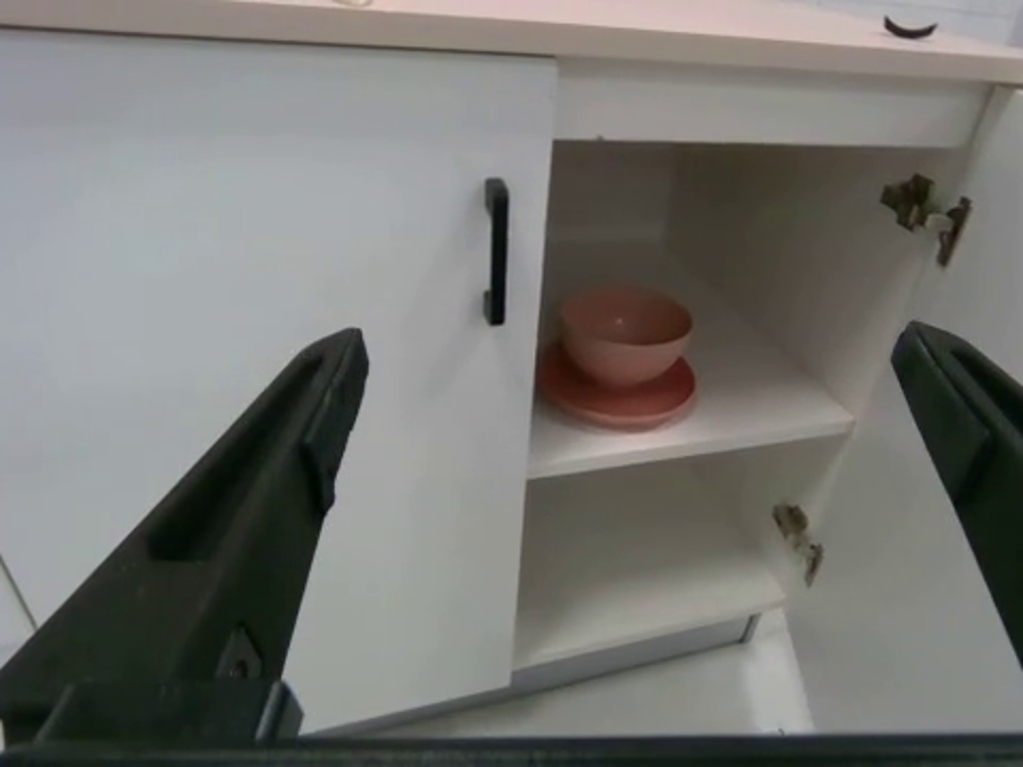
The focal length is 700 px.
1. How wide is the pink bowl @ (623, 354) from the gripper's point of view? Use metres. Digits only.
0.136
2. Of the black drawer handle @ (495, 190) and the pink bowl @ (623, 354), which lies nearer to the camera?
black drawer handle
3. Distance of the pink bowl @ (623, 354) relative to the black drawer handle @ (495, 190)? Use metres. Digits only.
0.282
